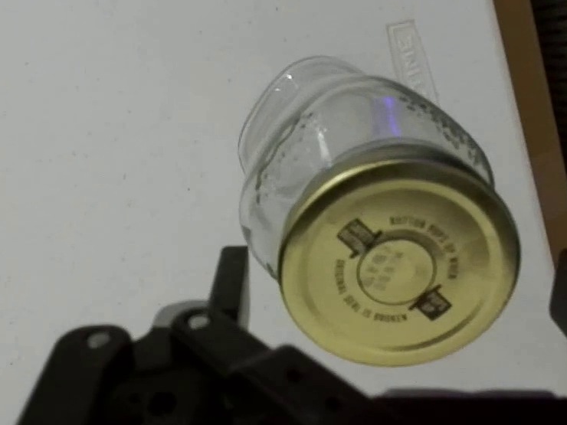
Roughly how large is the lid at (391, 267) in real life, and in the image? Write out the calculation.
True size ≈ 6.3 cm
Edge pixels: (332, 352), (463, 167)
Size in the image = sqrt((463 - 332)^2 + (352 - 167)^2) = 227 px
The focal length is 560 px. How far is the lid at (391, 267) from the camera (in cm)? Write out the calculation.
Distance from the camera = focal length * true size / size in the image = 560 * 6.3 / 227 = 15.5 cm
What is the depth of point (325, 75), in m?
0.280
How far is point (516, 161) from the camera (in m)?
0.342
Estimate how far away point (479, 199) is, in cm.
14.7
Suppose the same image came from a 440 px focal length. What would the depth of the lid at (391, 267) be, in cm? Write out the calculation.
Distance from the camera = focal length * true size / size in the image = 440 * 6.3 / 227 = 12.2 cm
